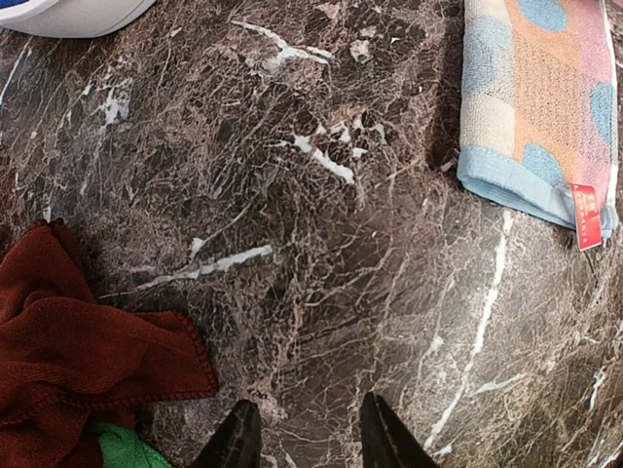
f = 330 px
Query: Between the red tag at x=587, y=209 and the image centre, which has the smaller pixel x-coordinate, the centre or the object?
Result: The centre.
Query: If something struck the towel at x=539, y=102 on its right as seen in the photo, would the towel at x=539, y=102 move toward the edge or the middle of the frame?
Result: The middle.
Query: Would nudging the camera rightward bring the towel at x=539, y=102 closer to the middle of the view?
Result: Yes.
